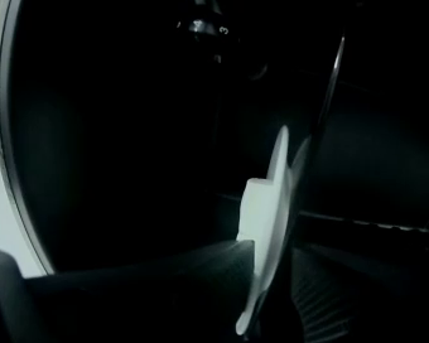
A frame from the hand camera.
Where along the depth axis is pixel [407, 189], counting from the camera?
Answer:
28.2 centimeters from the camera.
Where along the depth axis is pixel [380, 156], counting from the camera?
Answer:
28.1 centimeters from the camera.
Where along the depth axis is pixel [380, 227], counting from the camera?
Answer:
34.0 centimeters from the camera.
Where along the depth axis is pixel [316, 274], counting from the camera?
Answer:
7.1 centimeters from the camera.
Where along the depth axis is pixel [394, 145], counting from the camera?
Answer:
26.0 centimeters from the camera.
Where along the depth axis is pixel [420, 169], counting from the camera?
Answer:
25.3 centimeters from the camera.
